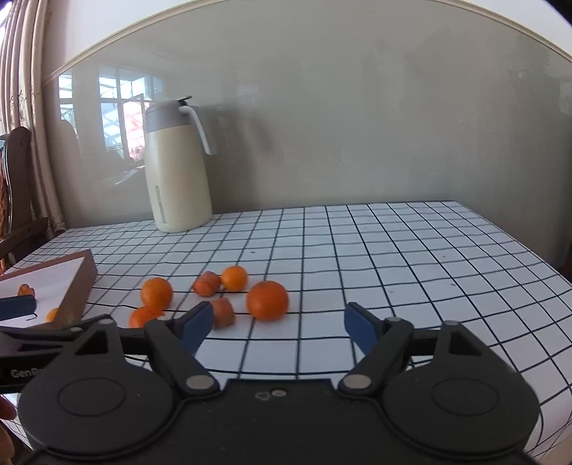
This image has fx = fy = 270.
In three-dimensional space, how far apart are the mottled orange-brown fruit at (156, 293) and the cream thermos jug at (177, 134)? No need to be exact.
~0.34 m
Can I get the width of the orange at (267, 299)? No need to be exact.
~0.04 m
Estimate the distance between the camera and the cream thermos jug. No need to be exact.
~0.47 m
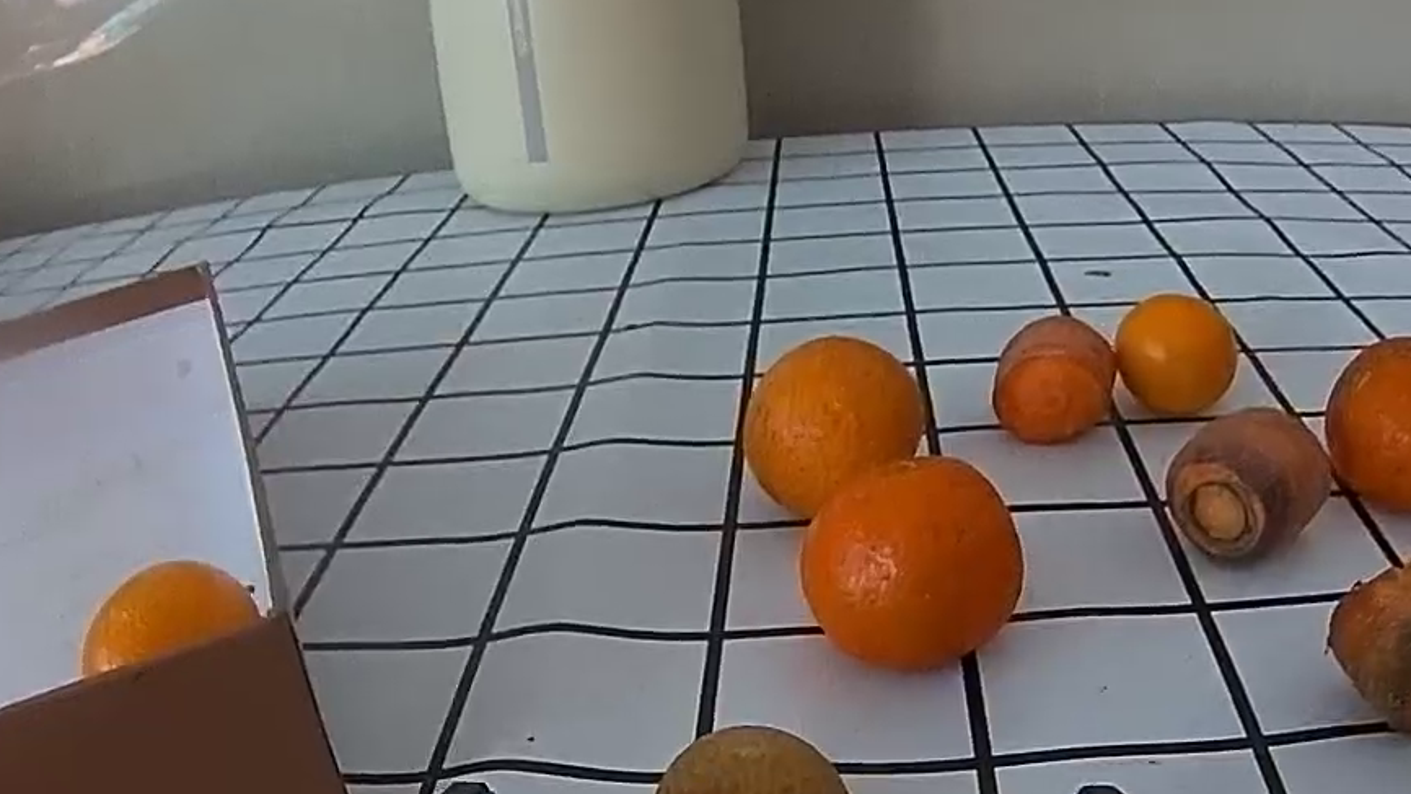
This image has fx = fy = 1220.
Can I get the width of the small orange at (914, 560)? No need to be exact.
~0.04 m
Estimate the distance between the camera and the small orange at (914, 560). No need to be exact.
~0.21 m
